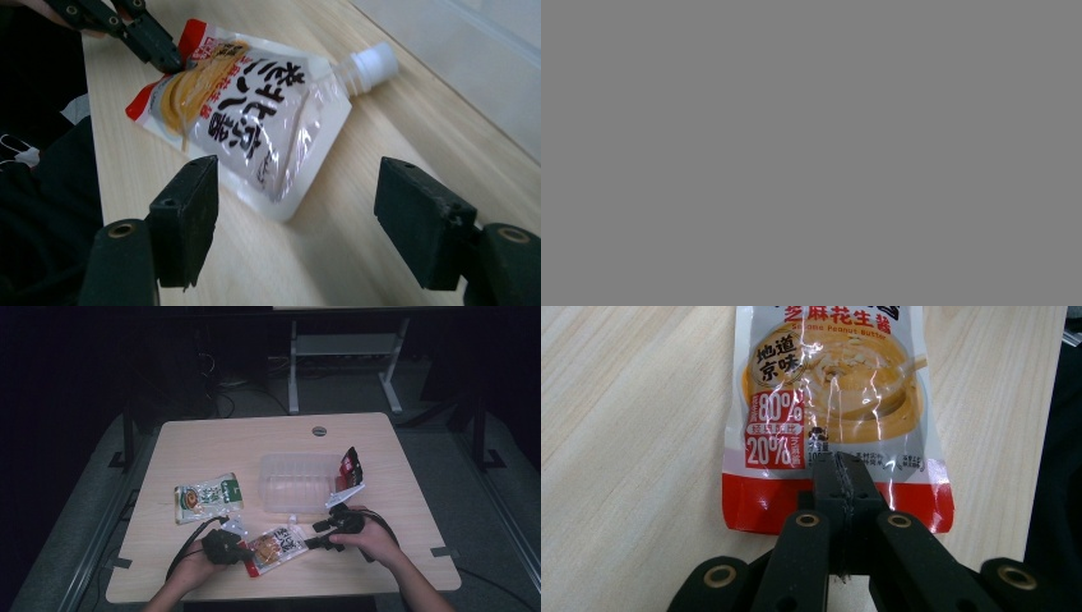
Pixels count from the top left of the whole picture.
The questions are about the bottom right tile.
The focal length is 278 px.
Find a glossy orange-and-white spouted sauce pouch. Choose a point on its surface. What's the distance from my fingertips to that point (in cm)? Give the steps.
Where the fingertips would meet: at (835, 477), depth ≈ 11.4 cm
Glossy orange-and-white spouted sauce pouch: at (831, 388), depth ≈ 10.7 cm
Forward = object depth - fingertip depth = 10.7 - 11.4 = -0.7 cm
Right of the fingertips ≈ -0.2 cm
Down from the fingertips ≈ -3.5 cm
Straight-line distance = √(forward² + right² + down²) = √((-0.7)² + (-0.2)² + (-3.5)²) = 3.6 cm
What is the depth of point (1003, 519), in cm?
12.5
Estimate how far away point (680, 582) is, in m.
0.098
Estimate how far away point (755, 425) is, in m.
0.106
